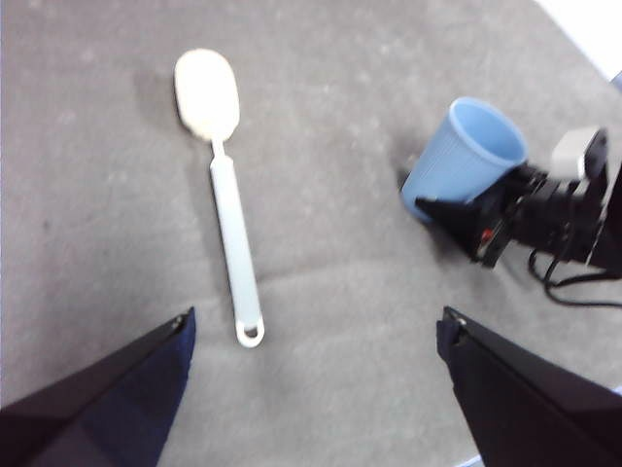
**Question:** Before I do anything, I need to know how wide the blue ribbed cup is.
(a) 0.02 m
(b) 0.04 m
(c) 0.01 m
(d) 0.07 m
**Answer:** d

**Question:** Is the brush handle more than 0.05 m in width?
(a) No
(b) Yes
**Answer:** a

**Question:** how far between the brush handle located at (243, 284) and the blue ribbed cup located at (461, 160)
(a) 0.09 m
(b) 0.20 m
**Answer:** b

